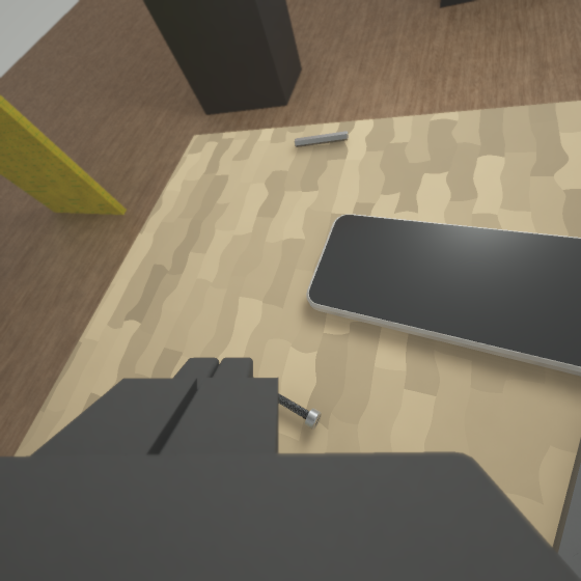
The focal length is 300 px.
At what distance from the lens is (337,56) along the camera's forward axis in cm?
160.7

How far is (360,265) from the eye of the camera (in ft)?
0.616

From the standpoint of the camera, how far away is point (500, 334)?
5.83 inches

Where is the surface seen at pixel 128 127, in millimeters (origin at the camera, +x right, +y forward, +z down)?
(-1043, 1934, -1050)

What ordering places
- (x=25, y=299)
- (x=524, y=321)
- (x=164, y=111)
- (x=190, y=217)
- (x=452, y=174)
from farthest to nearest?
(x=164, y=111) → (x=25, y=299) → (x=190, y=217) → (x=452, y=174) → (x=524, y=321)

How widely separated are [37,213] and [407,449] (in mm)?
2295

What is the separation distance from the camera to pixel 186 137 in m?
1.674

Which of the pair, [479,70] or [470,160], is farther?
[479,70]

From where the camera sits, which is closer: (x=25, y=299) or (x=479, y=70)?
(x=479, y=70)

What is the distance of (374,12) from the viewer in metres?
1.703

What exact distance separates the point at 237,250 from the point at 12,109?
1.390m

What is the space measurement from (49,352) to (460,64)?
6.925 ft

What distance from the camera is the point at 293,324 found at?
7.55 inches

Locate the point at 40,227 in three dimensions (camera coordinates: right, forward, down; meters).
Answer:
(-1.394, 1.681, -0.351)

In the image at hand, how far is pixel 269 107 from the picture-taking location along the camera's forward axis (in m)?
1.564

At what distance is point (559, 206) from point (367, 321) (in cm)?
13.2

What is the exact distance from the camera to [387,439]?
0.149 meters
